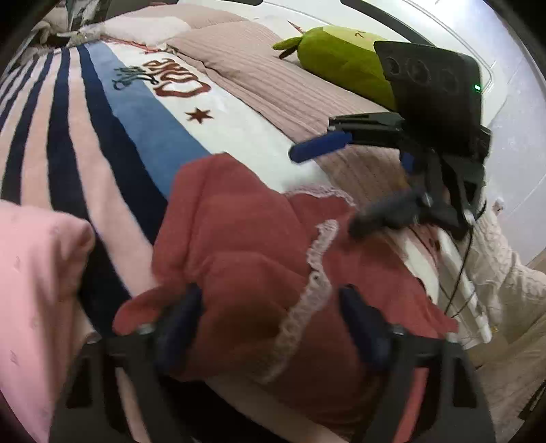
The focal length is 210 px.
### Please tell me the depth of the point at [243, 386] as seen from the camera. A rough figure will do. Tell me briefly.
The camera is 9 cm from the point at [243, 386].

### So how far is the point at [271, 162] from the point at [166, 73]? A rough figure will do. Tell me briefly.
About 28 cm.

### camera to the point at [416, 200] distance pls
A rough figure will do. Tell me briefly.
Looks like 10 cm.

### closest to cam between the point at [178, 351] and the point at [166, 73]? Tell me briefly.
The point at [178, 351] is nearer.

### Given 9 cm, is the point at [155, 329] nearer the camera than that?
yes

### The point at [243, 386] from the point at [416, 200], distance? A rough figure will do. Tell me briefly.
Around 14 cm, point to point.

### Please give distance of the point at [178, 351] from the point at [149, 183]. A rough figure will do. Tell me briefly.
Roughly 13 cm.

